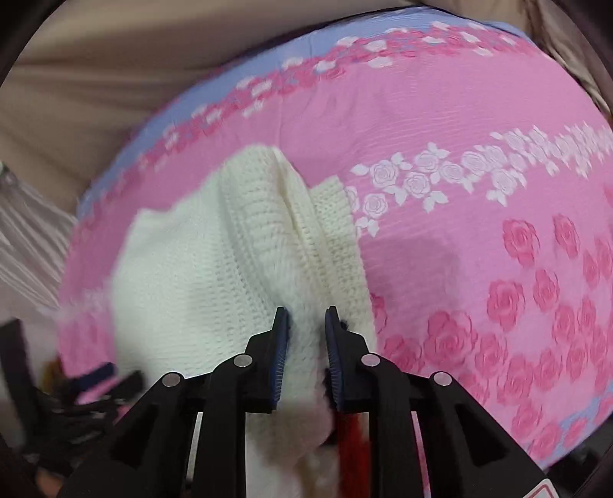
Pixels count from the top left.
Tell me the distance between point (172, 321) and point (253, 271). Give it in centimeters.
8.2cm
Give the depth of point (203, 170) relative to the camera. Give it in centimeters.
28.4cm
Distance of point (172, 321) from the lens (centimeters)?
15.3cm
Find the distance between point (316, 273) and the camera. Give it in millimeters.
147mm
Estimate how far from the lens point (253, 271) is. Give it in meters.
0.136m
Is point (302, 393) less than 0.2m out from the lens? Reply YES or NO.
YES
